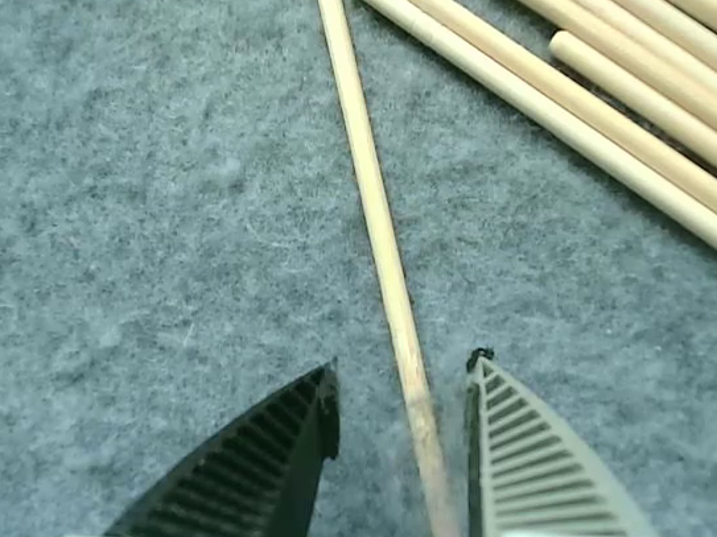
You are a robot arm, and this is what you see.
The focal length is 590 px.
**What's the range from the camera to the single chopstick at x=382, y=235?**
13.7 cm

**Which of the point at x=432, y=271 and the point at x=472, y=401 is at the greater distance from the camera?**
the point at x=432, y=271

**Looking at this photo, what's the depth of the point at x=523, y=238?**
13.4 cm

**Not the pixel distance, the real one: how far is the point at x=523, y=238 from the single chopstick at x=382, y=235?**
3.2 cm

